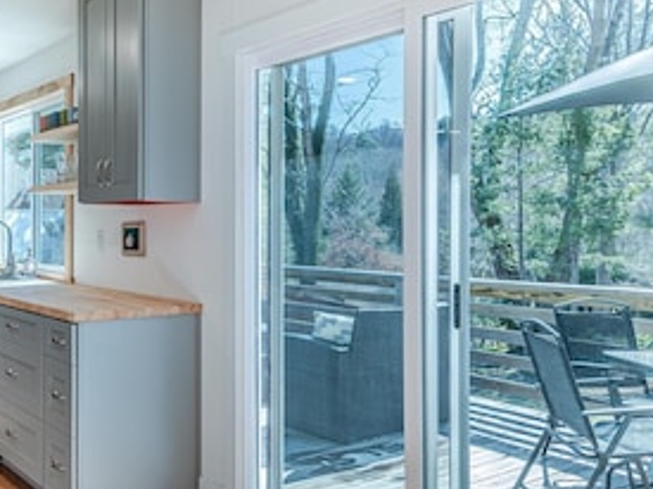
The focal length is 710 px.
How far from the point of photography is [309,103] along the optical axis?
283 cm

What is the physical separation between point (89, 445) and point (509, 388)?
1596mm

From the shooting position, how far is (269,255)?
300 centimetres

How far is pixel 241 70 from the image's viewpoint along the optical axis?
2.93m

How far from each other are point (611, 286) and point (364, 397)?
0.98m

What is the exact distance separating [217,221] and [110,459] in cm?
109

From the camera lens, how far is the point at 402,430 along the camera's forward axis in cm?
254

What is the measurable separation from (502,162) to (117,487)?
1958mm

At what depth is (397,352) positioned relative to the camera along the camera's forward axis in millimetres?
2549

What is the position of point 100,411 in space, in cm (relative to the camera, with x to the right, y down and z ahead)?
(-93, 69, 282)

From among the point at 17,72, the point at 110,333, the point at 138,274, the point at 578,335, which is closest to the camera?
the point at 578,335

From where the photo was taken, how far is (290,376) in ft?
9.78

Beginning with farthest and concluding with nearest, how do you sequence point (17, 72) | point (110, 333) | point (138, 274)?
point (17, 72) > point (138, 274) > point (110, 333)

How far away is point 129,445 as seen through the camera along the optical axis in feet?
9.59

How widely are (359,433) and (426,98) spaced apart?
1231 mm

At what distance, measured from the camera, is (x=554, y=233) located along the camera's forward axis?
2176 mm

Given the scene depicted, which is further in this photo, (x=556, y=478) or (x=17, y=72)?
(x=17, y=72)

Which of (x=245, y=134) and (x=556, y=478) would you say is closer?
(x=556, y=478)

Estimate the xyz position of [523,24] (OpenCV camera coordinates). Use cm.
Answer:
(55, -64, 221)

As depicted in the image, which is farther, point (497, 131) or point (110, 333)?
point (110, 333)

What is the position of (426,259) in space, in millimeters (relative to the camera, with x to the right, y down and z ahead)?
(292, 44, 2394)

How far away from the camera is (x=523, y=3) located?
2200 mm

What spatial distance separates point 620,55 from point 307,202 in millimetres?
1204
